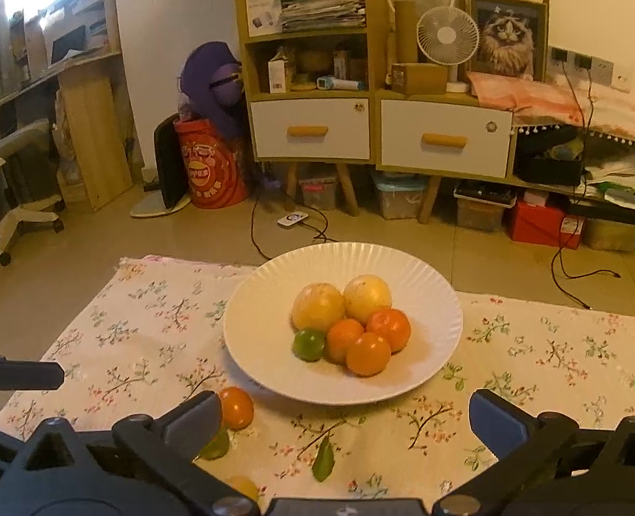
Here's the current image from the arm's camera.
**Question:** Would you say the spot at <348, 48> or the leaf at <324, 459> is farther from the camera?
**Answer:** The spot at <348, 48>.

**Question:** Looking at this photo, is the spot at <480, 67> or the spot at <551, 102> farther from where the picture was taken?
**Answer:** The spot at <480, 67>.

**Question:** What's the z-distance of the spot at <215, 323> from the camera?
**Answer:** About 39.0 centimetres.

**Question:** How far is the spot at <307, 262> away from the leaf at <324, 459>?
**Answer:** About 21.0 centimetres.

